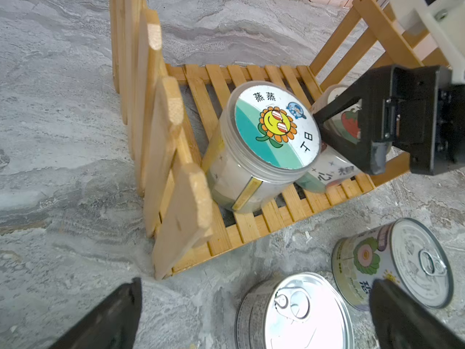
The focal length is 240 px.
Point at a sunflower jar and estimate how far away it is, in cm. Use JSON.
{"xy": [262, 151], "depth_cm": 17.2}
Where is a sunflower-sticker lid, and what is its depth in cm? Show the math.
Position in the image: (274, 124)
Endpoints: (241, 92), (312, 162)
Size in the image = √((312 - 241)² + (162 - 92)²) = 100 px
Real size ≈ 7.4 cm
Distance from the camera = focal length · real size / size in the image = 240 · 7.4 / 100 = 17.8 cm
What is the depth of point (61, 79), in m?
0.249
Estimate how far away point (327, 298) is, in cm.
19.2
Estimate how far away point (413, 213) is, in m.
0.376
